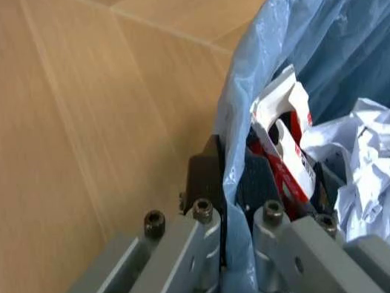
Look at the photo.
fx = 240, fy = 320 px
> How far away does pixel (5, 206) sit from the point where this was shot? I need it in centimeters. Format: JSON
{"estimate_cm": 37.2}
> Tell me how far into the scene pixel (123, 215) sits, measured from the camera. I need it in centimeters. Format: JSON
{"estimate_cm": 39.5}
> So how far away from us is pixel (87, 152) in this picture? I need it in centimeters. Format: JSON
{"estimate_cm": 40.7}
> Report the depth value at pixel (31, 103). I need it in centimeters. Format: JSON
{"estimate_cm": 42.0}
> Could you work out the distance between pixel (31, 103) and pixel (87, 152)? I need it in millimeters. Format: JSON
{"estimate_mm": 120}
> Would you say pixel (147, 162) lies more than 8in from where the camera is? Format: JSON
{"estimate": true}
